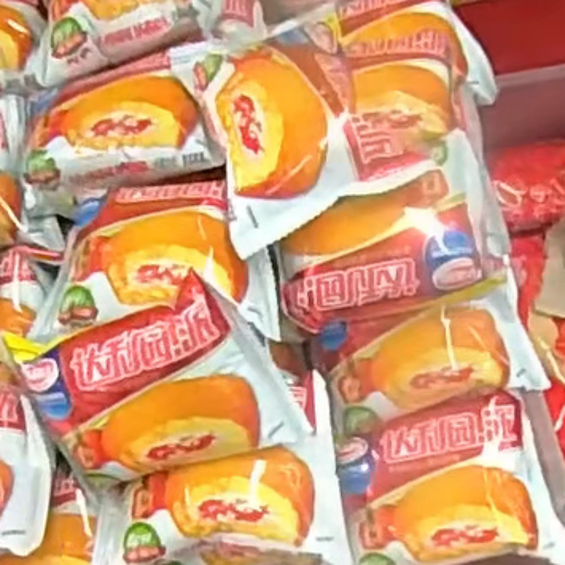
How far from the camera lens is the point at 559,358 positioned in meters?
0.520

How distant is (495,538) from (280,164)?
0.602 ft

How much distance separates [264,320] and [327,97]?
90mm

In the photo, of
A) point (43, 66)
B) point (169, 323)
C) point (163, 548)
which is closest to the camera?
point (169, 323)

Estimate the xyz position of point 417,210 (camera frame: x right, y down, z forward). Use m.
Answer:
(0.054, -0.029, 0.357)

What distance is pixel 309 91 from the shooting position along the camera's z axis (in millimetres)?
342

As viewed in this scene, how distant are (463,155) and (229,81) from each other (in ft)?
0.336

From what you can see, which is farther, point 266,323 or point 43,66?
point 43,66

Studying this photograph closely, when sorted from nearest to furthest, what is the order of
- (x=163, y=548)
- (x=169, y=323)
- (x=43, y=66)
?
(x=169, y=323)
(x=163, y=548)
(x=43, y=66)

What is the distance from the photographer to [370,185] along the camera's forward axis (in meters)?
0.346

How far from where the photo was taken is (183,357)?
0.321 meters

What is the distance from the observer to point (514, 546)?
37.6 centimetres

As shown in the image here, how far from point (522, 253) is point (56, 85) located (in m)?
0.299

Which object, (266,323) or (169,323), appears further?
(266,323)

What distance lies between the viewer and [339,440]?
394 millimetres

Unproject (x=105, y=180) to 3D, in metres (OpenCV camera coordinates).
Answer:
(-0.076, -0.044, 0.379)

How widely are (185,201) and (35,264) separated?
6.9 centimetres

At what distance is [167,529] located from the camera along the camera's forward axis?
0.350 meters

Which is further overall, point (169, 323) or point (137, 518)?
point (137, 518)

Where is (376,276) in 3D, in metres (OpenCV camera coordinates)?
(0.037, -0.002, 0.354)

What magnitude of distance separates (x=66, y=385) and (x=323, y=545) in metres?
0.119

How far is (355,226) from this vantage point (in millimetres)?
357

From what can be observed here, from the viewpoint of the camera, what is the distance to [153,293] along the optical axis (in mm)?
350
